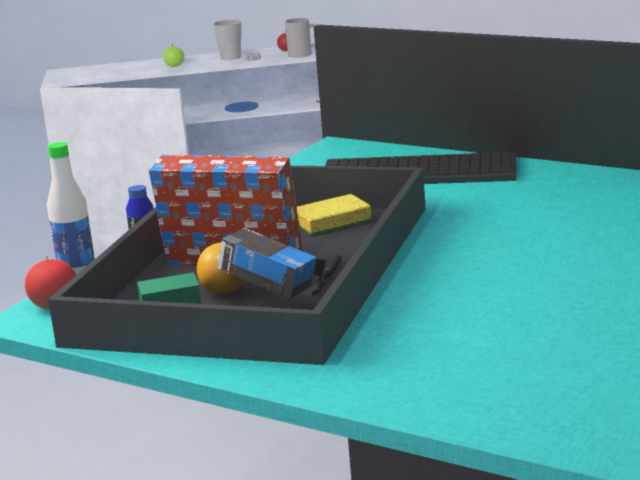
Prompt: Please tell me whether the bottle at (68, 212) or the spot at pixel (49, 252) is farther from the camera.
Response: spot at pixel (49, 252)

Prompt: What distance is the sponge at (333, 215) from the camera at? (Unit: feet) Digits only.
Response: 7.4

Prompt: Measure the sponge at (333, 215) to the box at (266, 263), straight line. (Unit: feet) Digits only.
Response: 1.1

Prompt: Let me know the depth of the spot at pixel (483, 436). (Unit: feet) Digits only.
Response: 5.3

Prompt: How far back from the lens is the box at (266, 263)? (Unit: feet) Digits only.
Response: 6.4

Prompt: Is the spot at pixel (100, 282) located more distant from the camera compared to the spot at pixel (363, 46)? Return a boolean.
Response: False

